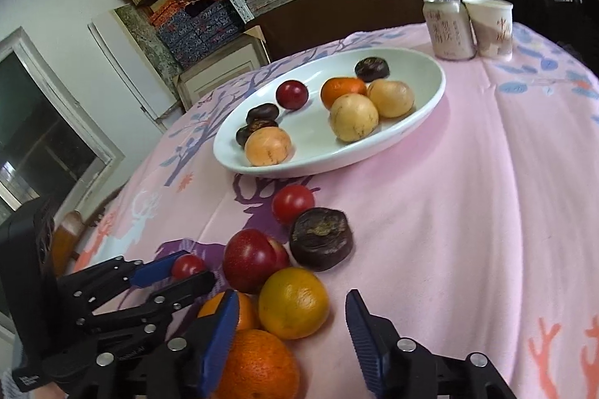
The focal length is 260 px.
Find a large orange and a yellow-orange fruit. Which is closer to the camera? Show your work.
Large orange: pixel (255, 371), depth ≈ 9.7 cm
Yellow-orange fruit: pixel (294, 302), depth ≈ 12.0 cm
Depths: 9.7 < 12.0
Answer: large orange
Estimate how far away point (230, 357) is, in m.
0.10
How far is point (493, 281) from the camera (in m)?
0.10
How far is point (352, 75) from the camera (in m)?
0.29
